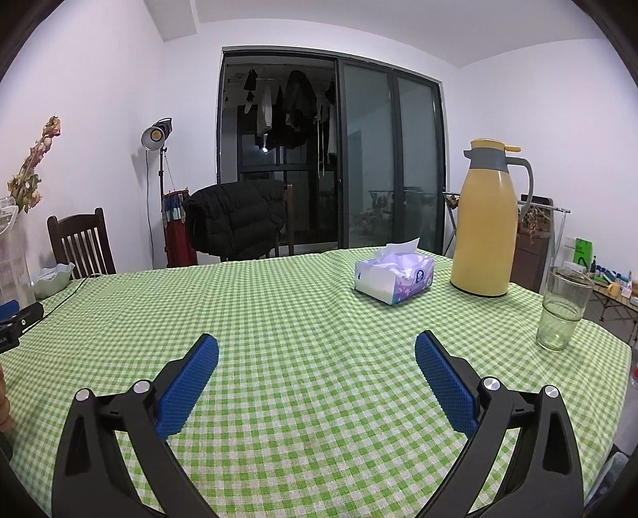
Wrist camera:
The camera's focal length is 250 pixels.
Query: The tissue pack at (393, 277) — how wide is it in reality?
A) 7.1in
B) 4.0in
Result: B)
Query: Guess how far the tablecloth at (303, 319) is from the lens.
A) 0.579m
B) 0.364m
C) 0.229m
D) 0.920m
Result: B)
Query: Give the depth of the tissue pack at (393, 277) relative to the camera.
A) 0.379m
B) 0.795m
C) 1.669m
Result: A)
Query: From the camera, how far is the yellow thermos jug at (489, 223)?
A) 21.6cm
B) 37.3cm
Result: B)
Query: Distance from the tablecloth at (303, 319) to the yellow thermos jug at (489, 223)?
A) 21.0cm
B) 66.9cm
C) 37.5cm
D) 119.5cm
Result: C)
